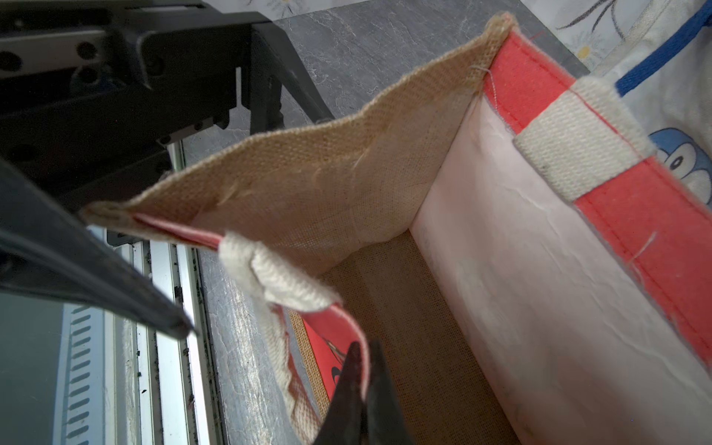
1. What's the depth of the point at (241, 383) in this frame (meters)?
0.263 m.
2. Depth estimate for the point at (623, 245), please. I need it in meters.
0.111 m.
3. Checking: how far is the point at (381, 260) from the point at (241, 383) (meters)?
0.194 m.
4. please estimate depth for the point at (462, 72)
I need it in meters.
0.119 m.
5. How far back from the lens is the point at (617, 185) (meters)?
0.106 m.
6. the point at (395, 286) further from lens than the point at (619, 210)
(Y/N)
Y.
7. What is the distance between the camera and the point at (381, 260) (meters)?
0.309 m.
